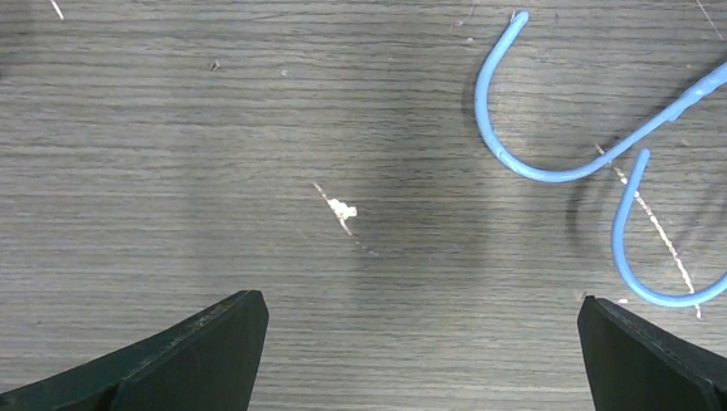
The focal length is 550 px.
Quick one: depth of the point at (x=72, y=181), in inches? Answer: Looks like 8.6 inches.
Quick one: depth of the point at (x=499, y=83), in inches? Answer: Looks like 7.5 inches.
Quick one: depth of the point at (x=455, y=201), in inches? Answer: Looks like 7.9 inches.
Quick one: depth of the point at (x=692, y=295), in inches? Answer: Looks like 7.3 inches.
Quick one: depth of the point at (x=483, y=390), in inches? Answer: Looks like 8.3 inches.
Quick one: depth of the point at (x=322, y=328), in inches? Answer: Looks like 8.5 inches.
